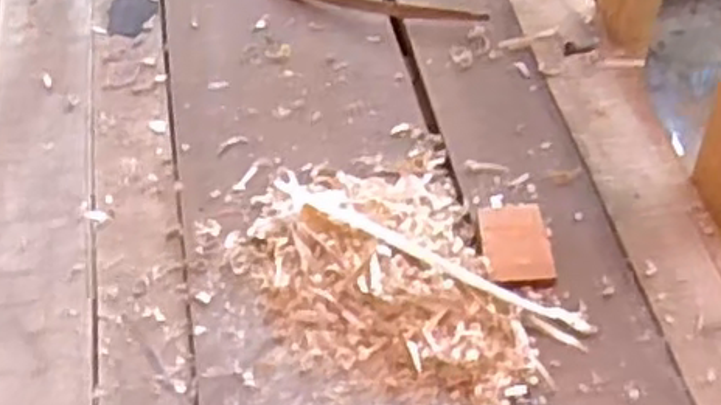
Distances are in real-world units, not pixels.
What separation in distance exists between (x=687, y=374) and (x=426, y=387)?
158 millimetres

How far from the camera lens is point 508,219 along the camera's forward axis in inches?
26.62

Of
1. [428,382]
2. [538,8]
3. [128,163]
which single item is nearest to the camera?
[428,382]

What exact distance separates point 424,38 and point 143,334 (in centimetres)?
35.0

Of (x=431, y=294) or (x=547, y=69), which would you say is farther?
(x=547, y=69)

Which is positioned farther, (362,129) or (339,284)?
(362,129)

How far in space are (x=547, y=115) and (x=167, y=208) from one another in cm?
29.5

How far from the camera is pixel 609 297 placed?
64.2 centimetres

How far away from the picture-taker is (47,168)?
2.367ft

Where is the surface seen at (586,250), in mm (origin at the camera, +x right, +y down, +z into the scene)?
(150, 32, 664)

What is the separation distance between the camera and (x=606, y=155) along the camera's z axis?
72.5cm

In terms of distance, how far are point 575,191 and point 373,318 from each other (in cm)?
18.6

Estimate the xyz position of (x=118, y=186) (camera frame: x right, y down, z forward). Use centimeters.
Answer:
(-18.2, -1.2, 71.4)

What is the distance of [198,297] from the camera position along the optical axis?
0.64 meters

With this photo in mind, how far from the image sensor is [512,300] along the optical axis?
0.63 m

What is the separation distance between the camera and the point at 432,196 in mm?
694

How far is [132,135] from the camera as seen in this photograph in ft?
2.46

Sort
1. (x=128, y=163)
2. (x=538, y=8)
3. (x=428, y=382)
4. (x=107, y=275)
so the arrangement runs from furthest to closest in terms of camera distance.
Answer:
1. (x=538, y=8)
2. (x=128, y=163)
3. (x=107, y=275)
4. (x=428, y=382)

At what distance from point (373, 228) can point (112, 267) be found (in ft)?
0.61

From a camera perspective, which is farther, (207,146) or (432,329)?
(207,146)

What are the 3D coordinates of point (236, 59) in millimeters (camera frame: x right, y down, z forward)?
(-101, -117, 782)

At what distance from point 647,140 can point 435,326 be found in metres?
0.25

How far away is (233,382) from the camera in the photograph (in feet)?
1.96
